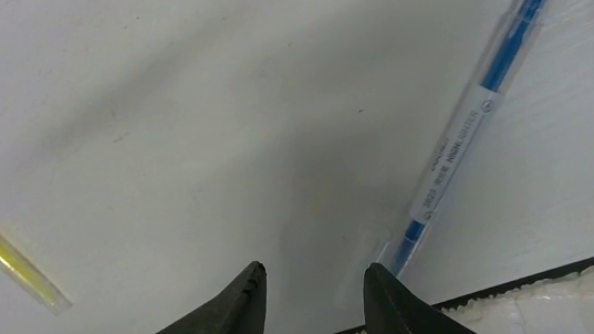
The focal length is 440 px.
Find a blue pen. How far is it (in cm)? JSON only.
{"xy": [512, 38], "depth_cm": 12.2}
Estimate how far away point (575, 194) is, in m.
0.138
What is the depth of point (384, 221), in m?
0.158
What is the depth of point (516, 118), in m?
0.132
